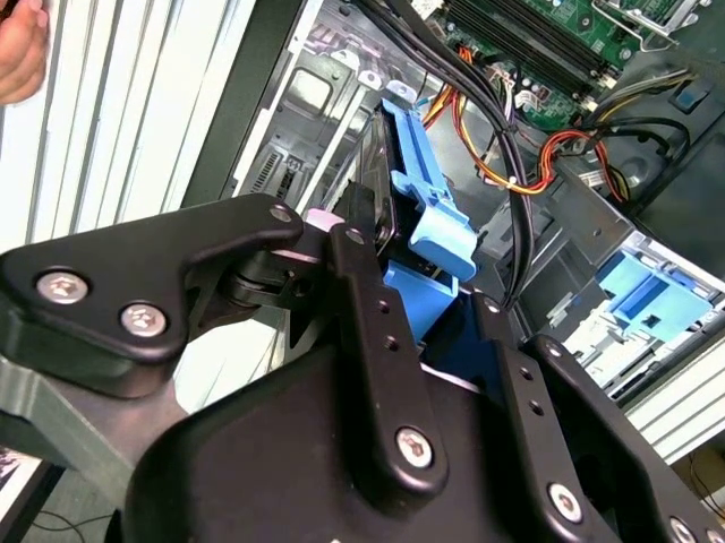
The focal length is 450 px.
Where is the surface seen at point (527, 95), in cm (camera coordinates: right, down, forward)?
(13.4, -14.0, 35.9)

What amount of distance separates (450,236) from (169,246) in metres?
0.076

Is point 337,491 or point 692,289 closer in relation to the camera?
point 337,491

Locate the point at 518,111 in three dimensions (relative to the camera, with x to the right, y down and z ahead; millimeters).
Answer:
(132, -132, 373)

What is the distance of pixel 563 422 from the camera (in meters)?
0.107

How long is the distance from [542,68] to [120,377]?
384 mm

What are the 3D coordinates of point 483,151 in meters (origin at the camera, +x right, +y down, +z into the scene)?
(0.114, -0.110, 0.416)

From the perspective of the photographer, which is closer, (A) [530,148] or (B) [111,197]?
(A) [530,148]

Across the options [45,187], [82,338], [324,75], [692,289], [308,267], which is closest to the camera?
[82,338]

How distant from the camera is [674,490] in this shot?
0.282 feet

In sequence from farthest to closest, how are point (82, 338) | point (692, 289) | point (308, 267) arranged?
1. point (692, 289)
2. point (308, 267)
3. point (82, 338)

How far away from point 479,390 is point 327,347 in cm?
3.4

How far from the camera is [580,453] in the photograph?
10.1cm

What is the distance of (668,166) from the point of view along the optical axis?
0.405 metres

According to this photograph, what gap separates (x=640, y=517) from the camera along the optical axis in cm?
8.1

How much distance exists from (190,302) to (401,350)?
43 mm

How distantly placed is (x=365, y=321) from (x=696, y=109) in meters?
0.440

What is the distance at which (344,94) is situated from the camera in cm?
38.7

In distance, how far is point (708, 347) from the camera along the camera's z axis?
30.7 cm

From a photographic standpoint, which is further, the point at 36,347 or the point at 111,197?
the point at 111,197

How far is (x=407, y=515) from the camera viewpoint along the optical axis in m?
0.062

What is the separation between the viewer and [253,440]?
6.2 cm

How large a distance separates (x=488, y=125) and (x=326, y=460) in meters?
0.394
